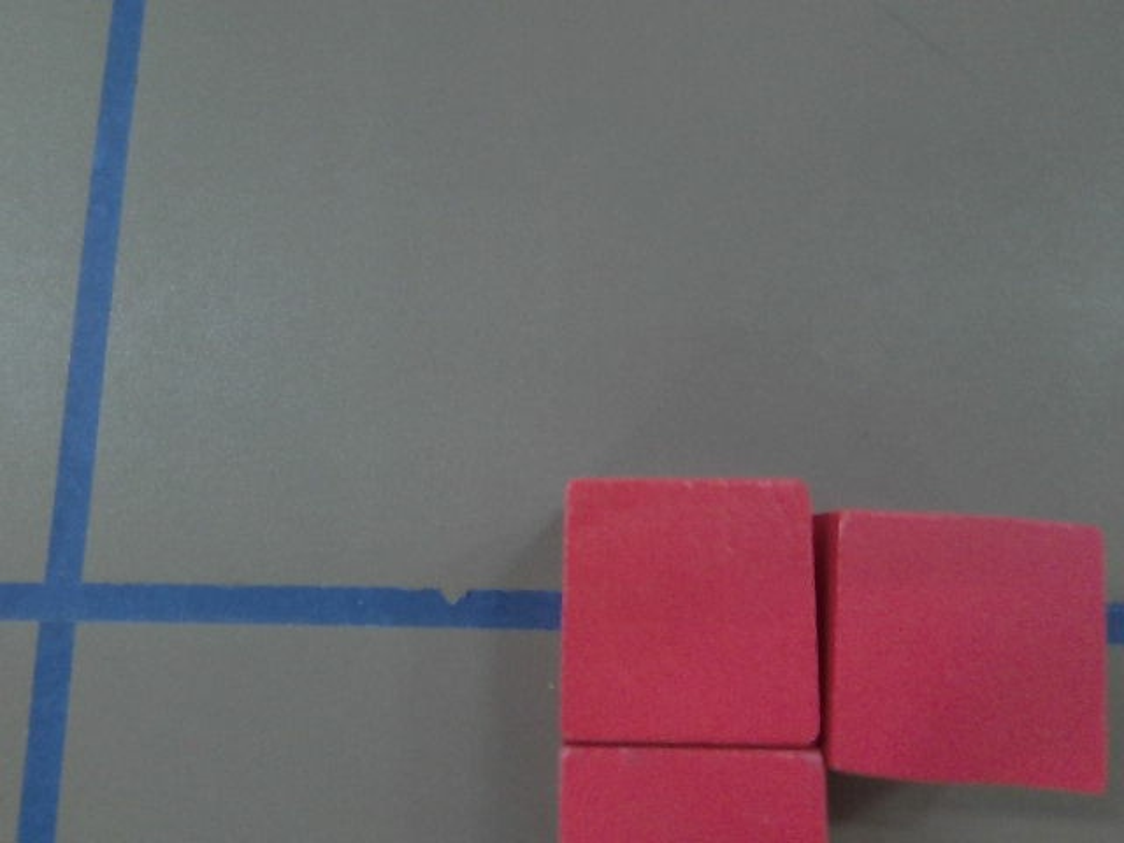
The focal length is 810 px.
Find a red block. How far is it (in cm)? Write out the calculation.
Location: (966, 622)
Opposite edges: (826, 651), (1103, 651)
Size in the image = 1103 - 826 = 277 px
Actual size: about 5.2 cm
Distance = focal length * actual size / size in the image = 810 * 5.2 / 277 = 15.2 cm
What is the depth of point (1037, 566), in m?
0.157
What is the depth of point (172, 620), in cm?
21.2
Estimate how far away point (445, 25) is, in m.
0.238
